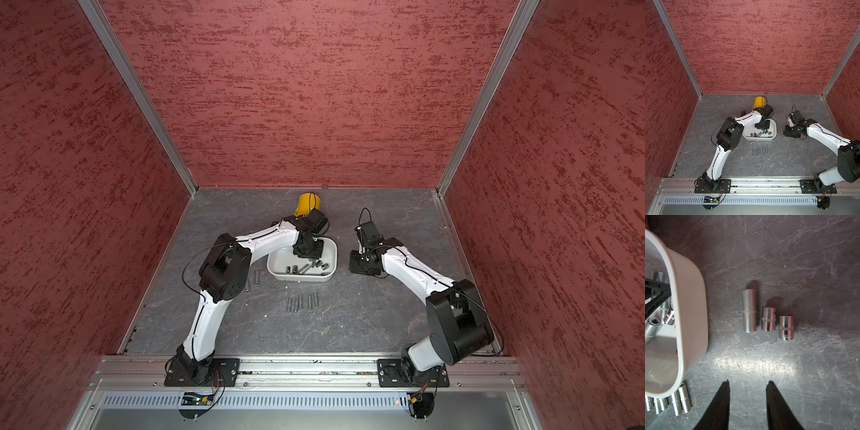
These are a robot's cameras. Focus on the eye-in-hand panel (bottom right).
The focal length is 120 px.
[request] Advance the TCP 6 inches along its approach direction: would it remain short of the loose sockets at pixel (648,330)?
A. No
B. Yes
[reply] A.
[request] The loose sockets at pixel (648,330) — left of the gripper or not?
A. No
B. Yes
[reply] B.
